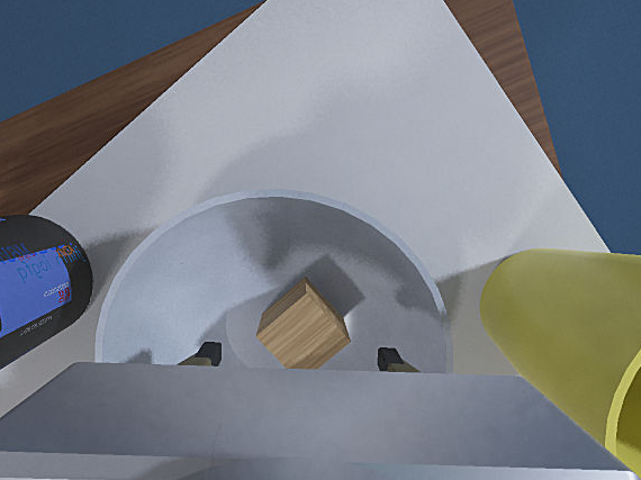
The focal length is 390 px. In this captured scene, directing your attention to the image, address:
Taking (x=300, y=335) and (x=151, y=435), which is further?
(x=300, y=335)

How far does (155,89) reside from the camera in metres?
0.195

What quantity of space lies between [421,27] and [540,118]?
77 millimetres

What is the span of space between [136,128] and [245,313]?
0.364 ft

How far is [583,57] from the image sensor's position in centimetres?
108.6

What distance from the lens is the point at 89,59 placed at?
40.03 inches

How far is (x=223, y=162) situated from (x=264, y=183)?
0.079 feet

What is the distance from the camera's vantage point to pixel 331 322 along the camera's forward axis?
0.582 ft

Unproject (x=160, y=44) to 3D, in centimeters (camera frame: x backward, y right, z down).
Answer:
(-102.1, -42.7, -51.4)

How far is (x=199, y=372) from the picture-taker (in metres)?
0.079

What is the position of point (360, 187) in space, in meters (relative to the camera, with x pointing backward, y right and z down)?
(-0.205, 0.020, -0.027)

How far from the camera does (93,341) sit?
21.0cm

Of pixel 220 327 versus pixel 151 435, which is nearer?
pixel 151 435

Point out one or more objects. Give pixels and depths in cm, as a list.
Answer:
- bowl (256, 265): 20.3 cm
- block (303, 328): 17.7 cm
- cup (596, 354): 12.1 cm

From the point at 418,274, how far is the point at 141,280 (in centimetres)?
12.1

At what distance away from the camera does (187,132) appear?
0.644 feet

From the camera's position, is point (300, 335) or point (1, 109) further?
point (1, 109)

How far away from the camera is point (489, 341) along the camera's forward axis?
0.729ft
